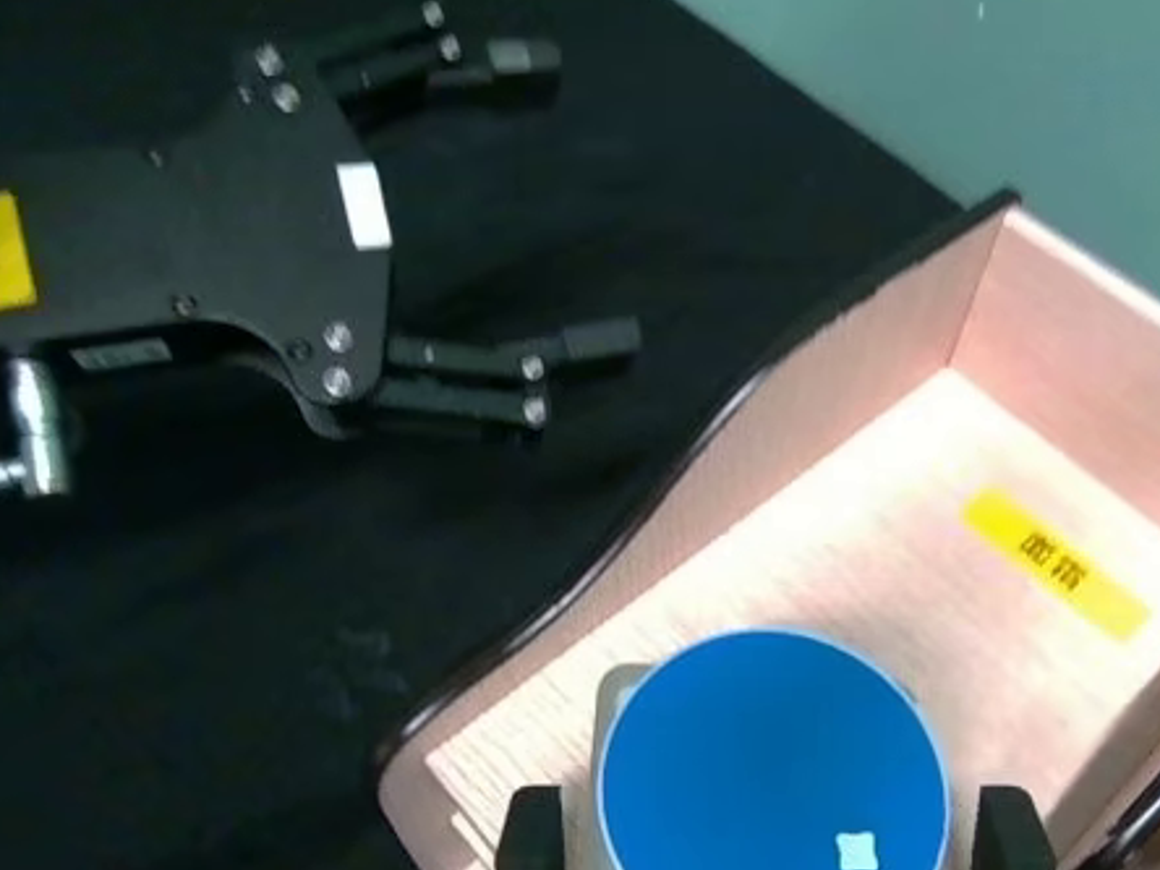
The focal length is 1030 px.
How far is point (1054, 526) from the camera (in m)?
0.26
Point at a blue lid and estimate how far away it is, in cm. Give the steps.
Location: (772, 805)
Edge pixels: (599, 800), (947, 800)
Span in the image = 947 - 599 = 348 px
True span ~ 5.3 cm
Distance from the camera = focal length * true span / span in the image = 1030 * 5.3 / 348 = 15.7 cm
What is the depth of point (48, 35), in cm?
47.3
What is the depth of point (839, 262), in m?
0.44
